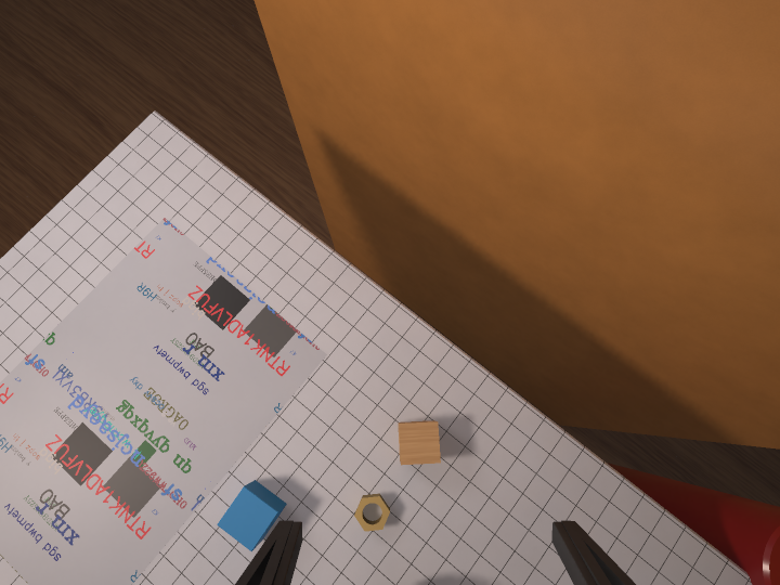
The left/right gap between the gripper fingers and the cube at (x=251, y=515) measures 118 mm left.
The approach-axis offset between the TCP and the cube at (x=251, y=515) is 230 mm.
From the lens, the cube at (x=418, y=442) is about 391 mm away.
